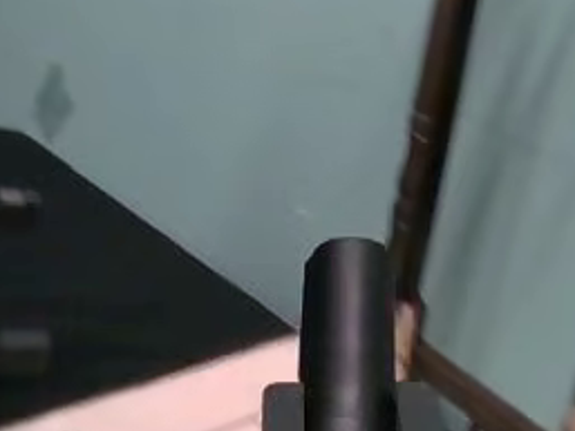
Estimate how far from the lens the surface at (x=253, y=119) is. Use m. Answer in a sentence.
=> From where the picture was taken, the surface at (x=253, y=119) is about 0.610 m away.
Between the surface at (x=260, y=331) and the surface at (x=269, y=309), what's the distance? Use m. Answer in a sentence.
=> The 3D distance between the surface at (x=260, y=331) and the surface at (x=269, y=309) comes to 0.031 m.
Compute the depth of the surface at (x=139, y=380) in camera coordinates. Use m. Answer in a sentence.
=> The estimated depth of the surface at (x=139, y=380) from the camera is 0.521 m.
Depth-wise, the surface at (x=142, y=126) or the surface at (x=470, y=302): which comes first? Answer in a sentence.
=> Looking at the surface at (x=142, y=126) and the surface at (x=470, y=302), the camera sits closer to the surface at (x=470, y=302).
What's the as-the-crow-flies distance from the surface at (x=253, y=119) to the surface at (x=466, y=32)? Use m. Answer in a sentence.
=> Taking depth into account, the surface at (x=253, y=119) and the surface at (x=466, y=32) are 0.306 m apart.
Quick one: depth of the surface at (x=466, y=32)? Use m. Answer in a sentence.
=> In camera coordinates, the surface at (x=466, y=32) has a depth of 0.317 m.
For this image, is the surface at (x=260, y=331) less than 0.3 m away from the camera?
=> No
